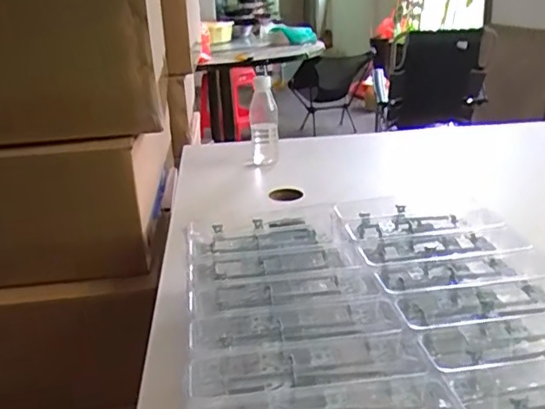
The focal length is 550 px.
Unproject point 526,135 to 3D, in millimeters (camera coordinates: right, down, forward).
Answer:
(588, -160, 1285)

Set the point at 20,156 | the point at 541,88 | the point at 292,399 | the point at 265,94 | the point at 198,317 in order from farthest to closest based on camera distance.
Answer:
the point at 541,88
the point at 265,94
the point at 20,156
the point at 198,317
the point at 292,399

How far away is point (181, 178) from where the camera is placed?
105.4 centimetres

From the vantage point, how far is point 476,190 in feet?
4.331

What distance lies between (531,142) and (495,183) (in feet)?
0.397

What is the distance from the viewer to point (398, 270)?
0.544 m

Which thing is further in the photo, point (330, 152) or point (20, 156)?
point (330, 152)

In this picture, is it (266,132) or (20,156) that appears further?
(266,132)

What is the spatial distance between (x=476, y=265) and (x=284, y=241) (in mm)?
199

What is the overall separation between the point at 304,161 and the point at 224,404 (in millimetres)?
866

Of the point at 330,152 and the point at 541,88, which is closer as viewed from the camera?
the point at 330,152

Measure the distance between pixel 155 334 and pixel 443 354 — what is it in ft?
0.977

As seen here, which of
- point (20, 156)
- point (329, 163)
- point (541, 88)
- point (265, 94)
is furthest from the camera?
point (541, 88)

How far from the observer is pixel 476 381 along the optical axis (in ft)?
1.302

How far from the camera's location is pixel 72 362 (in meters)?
0.898

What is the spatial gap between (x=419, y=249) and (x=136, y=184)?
0.509 m

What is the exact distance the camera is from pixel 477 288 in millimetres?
491

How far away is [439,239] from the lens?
59.7cm

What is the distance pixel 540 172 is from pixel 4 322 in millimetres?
1146

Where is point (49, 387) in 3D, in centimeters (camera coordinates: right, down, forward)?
(-36.2, 29.8, 90.2)

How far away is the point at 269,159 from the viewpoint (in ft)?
3.583

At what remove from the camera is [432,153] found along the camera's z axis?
1310 mm

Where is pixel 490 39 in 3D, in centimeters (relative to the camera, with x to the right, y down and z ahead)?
(88.6, -67.1, 225.0)
